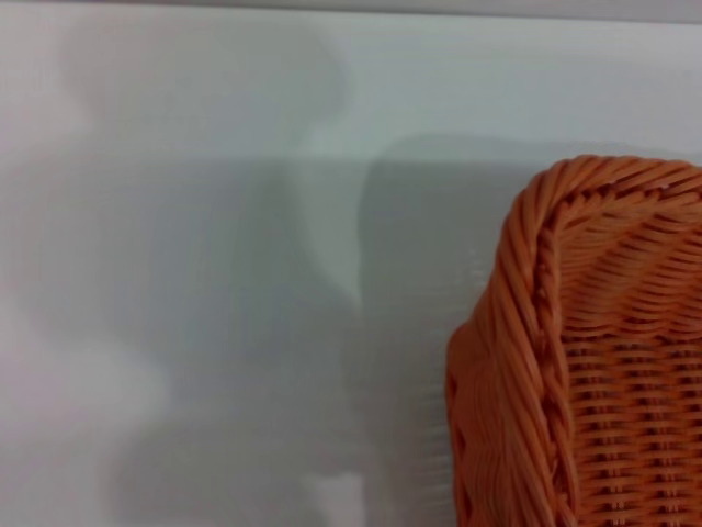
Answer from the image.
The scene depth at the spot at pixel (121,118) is 10.4 inches.
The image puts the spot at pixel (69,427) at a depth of 9.3 inches.
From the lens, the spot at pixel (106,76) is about 10.5 inches away.
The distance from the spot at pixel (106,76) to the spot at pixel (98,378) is 4.6 inches.
